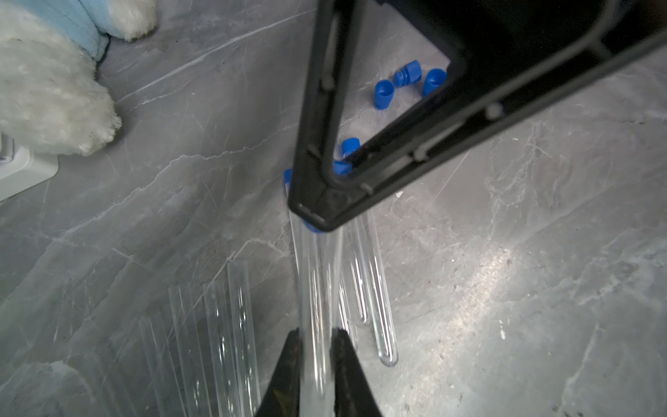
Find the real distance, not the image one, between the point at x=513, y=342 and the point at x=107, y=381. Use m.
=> Estimated: 0.312 m.
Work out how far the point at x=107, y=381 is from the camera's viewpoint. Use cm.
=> Approximately 18.9 cm.
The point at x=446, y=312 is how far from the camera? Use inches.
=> Roughly 6.7 in.
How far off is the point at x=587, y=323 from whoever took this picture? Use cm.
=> Roughly 15.8 cm.
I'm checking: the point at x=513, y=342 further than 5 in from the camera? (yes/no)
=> yes
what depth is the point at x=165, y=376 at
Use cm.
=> 18.4 cm, roughly.
